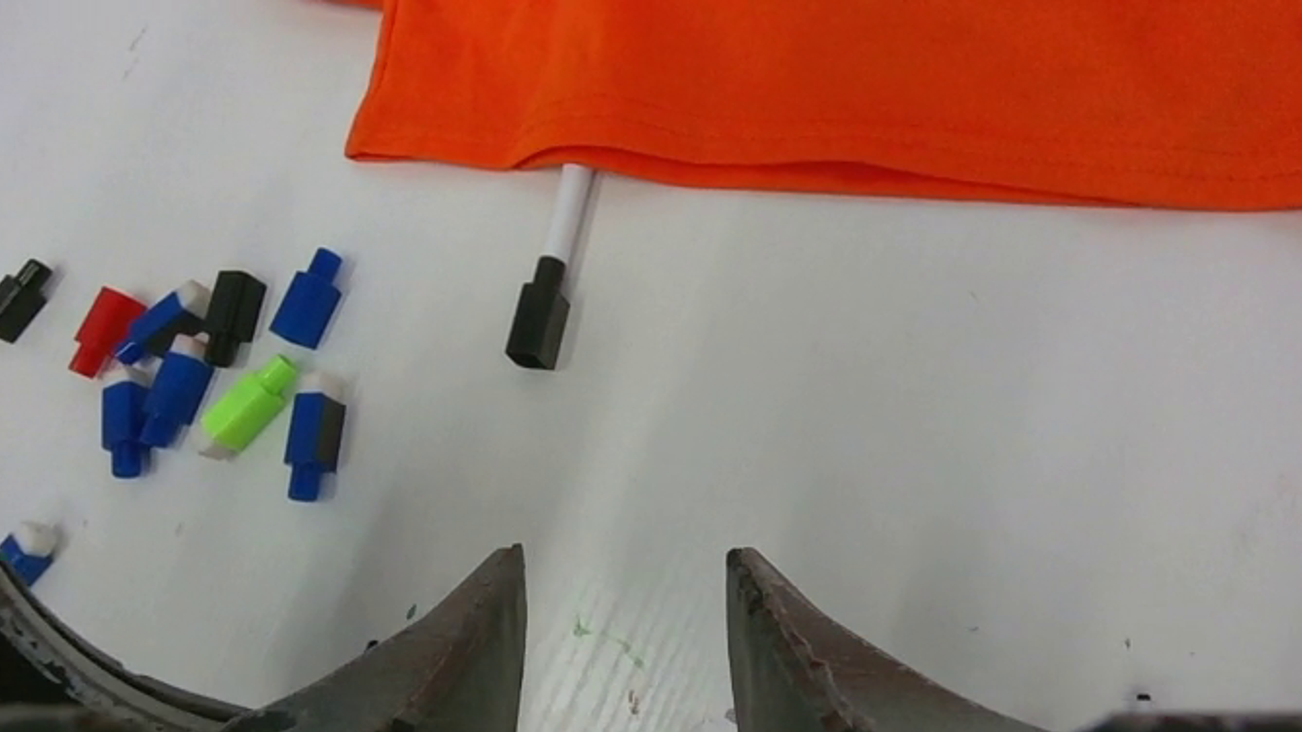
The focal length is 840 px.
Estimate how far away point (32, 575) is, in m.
0.293
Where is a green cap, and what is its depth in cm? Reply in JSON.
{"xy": [246, 409], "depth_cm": 27.5}
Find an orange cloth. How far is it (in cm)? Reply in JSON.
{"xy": [1121, 102], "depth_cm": 21.4}
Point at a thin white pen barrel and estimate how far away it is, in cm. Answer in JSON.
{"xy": [578, 176], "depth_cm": 26.5}
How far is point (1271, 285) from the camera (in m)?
0.204
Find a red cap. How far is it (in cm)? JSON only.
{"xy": [113, 310], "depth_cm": 30.6}
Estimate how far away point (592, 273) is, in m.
0.262
